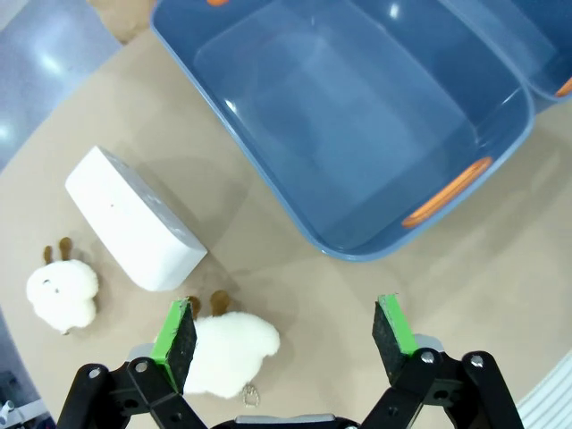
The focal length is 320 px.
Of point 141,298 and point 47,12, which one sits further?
point 47,12

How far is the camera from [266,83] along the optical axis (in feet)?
0.964

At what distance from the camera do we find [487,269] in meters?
0.257

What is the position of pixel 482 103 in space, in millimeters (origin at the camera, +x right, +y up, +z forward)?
(171, 101, 234)

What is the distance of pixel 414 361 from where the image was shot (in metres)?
0.098

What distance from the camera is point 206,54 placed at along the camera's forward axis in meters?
0.302

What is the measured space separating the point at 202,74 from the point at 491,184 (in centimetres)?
30.6

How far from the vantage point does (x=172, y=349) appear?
113mm

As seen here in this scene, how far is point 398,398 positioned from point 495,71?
24.0 centimetres

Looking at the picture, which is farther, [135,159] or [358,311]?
[135,159]

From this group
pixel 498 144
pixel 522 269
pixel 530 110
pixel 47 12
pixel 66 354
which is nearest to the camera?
pixel 530 110

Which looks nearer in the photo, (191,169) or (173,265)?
(173,265)

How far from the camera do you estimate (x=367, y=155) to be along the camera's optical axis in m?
0.276

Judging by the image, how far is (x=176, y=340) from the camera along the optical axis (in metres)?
0.119

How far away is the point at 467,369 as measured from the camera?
0.091 meters

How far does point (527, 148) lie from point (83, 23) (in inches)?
77.36

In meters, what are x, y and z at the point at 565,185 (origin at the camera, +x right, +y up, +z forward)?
(0.302, 0.037, 0.255)

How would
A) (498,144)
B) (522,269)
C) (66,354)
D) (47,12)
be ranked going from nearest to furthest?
(498,144) < (522,269) < (66,354) < (47,12)

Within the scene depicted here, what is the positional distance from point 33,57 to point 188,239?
201.5 centimetres

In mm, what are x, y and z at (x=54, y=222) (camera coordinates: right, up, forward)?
(-270, -4, 311)

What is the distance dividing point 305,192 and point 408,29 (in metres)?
0.186

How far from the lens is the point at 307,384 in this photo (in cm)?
26.4

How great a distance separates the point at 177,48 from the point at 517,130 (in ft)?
0.947
